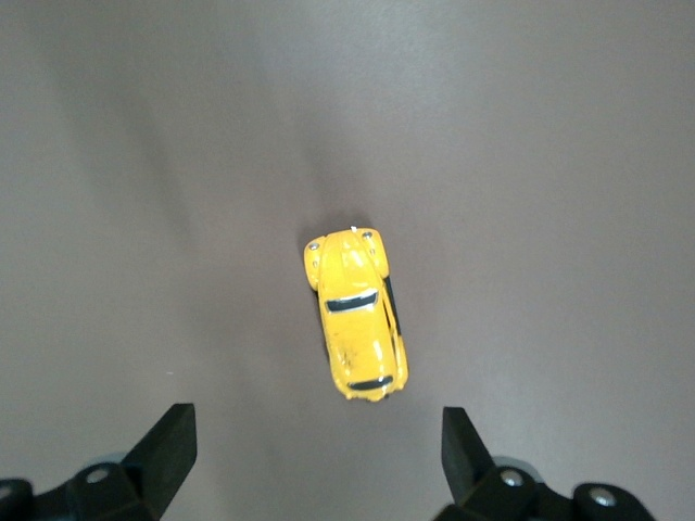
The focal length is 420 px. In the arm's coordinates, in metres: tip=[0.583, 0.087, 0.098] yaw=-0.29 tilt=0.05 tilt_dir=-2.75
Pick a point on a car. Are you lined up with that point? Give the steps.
Car: pixel (354, 317)
Going straight down, the gripper lands at: (334, 352)
Offset right in the image ≈ 0.012 m
Offset up in the image ≈ 0.019 m
Image right, in the arm's axes = (cos(yaw), sin(yaw)) = (cos(-0.29), sin(-0.29)) = (0.958, -0.286)
Image up, in the arm's axes = (-sin(yaw), cos(yaw)) = (0.286, 0.958)
Move = offset right · image right + offset up · image up = 0.012 · (0.958, -0.286) + 0.019 · (0.286, 0.958) = (0.017, 0.015) m
Target = tip + move = (0.583, 0.087) + (0.017, 0.015) = (0.600, 0.102) m
Distance to move = √(0.017² + 0.015²) = 0.023 m
Lined up (within 0.02 m)? 0.023 ≥ 0.02, so no
